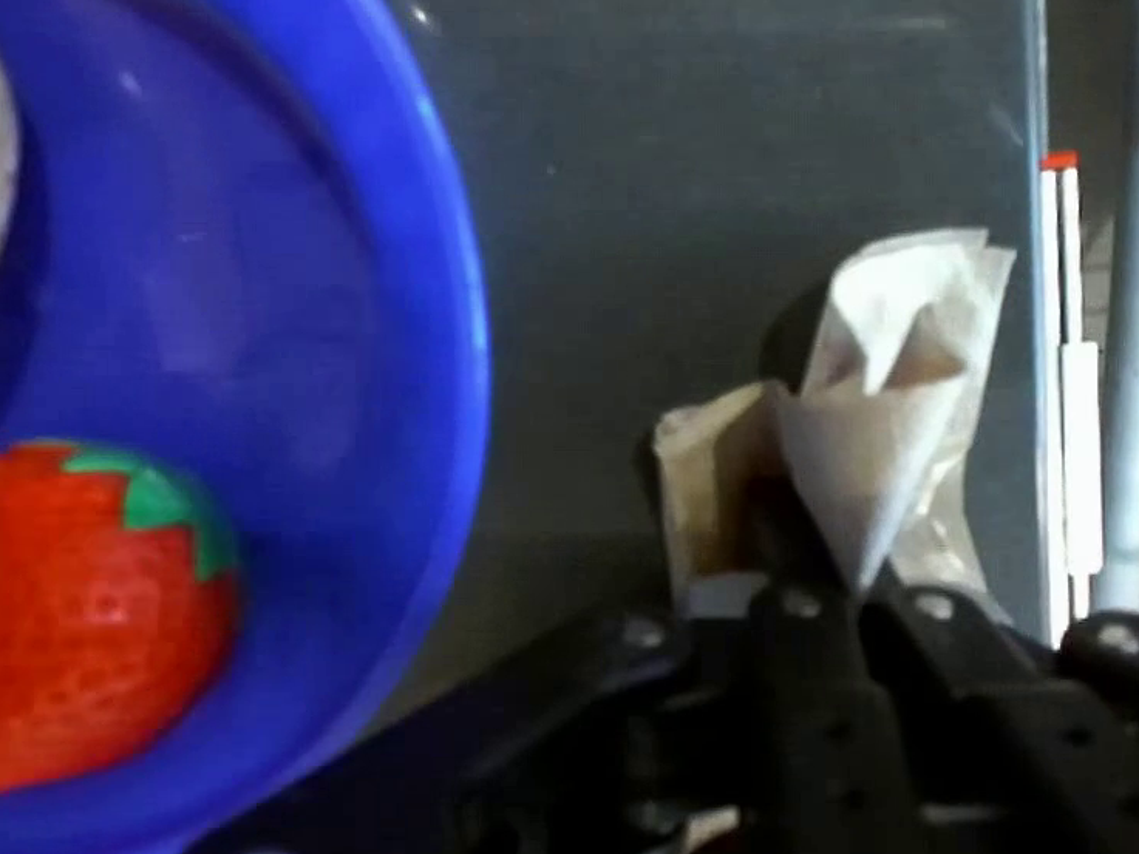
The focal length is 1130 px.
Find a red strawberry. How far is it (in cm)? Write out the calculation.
Location: (53, 629)
Edge pixels: (32, 785), (78, 445)
Apparent span = sqrt((78 - 32)**2 + (785 - 445)**2) = 343 px
Physical span ~ 4.2 cm
Distance = focal length * physical span / apparent span = 1130 * 4.2 / 343 = 13.8 cm
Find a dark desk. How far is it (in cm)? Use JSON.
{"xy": [617, 73], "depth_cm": 15.6}
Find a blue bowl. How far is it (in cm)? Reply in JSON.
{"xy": [458, 352], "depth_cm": 12.4}
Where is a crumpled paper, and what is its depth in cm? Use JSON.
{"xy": [897, 400], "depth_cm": 13.6}
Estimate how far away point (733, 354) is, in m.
0.165
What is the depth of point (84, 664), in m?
0.133
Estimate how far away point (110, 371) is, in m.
0.167
